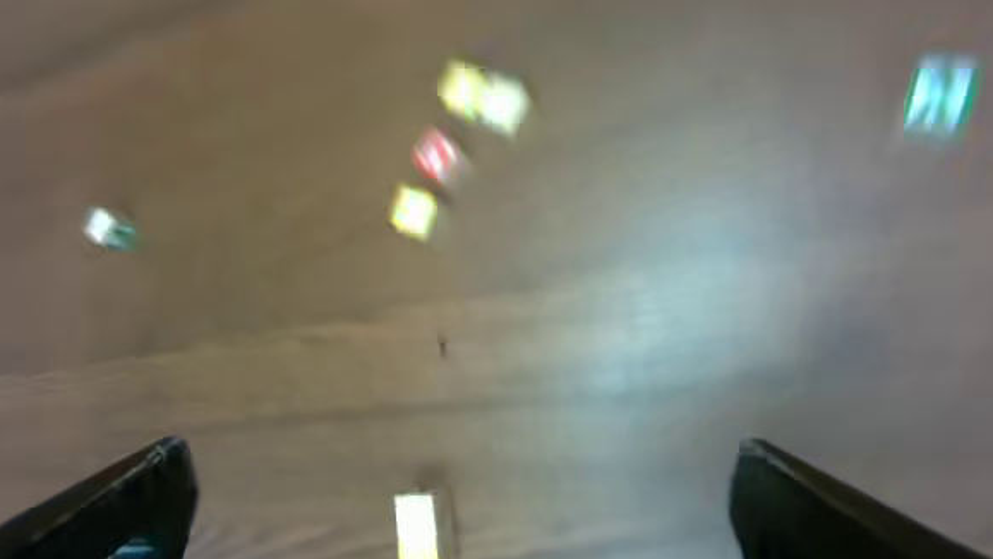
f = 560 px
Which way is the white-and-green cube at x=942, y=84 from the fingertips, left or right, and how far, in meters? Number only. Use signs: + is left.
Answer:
-0.265
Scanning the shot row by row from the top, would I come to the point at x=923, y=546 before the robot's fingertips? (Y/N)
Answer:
N
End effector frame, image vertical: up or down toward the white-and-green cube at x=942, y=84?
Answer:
up
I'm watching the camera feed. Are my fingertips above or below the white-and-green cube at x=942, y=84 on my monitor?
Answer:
below
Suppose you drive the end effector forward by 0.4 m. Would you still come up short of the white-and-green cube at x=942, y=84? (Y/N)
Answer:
N
